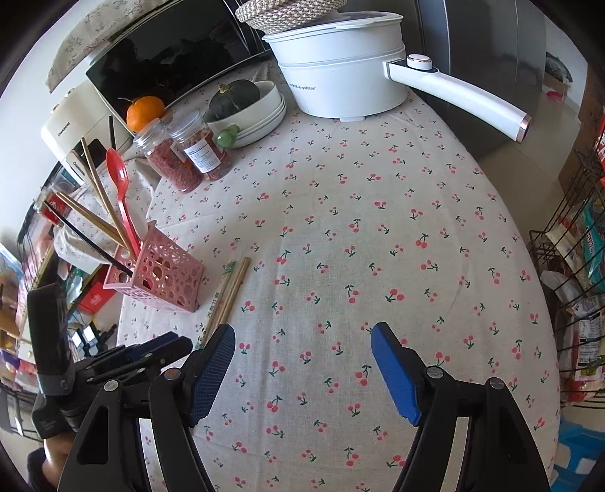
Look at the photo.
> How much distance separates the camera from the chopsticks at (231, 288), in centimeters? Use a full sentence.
The distance from the camera to the chopsticks at (231, 288) is 25.8 centimeters.
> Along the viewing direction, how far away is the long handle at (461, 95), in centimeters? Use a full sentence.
The estimated depth of the long handle at (461, 95) from the camera is 17.0 centimeters.
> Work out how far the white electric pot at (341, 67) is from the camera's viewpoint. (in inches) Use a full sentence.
From where the picture was taken, the white electric pot at (341, 67) is about 9.3 inches away.
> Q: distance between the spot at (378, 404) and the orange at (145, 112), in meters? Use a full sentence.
The straight-line distance between the spot at (378, 404) and the orange at (145, 112) is 0.552 meters.
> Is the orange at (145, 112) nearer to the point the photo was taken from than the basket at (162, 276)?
no
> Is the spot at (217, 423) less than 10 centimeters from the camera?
no
